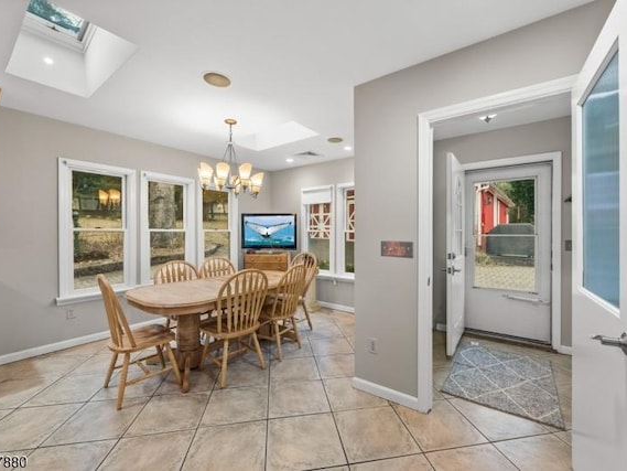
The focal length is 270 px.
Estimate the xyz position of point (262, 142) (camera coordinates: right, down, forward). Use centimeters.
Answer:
(-73, -135, 401)

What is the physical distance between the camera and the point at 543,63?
1500mm

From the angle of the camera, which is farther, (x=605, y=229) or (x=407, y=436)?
(x=407, y=436)

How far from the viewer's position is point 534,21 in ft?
4.95

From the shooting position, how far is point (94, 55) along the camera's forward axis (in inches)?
92.5

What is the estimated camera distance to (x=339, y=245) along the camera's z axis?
468 centimetres

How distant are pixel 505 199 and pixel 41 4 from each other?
15.4 ft

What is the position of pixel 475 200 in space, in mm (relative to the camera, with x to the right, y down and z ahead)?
(2083, -453, 3445)

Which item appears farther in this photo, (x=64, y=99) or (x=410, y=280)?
(x=64, y=99)

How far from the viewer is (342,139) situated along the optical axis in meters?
3.56

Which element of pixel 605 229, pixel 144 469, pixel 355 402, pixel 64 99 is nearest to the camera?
pixel 605 229

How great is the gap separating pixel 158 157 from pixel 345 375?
3.72 meters

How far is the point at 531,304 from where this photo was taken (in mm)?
3047

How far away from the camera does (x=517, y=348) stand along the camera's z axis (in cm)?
296

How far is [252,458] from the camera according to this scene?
1570mm

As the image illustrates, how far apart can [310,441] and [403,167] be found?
6.31 ft

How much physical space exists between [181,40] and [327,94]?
1164 mm

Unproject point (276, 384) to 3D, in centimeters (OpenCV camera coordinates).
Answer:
(-31, 126, 233)

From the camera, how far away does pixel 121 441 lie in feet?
5.61

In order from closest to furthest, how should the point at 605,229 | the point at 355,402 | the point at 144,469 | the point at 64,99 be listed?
the point at 605,229 → the point at 144,469 → the point at 355,402 → the point at 64,99

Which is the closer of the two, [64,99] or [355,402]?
[355,402]

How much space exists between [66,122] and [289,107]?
2.57m

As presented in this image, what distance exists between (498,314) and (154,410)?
3.64m
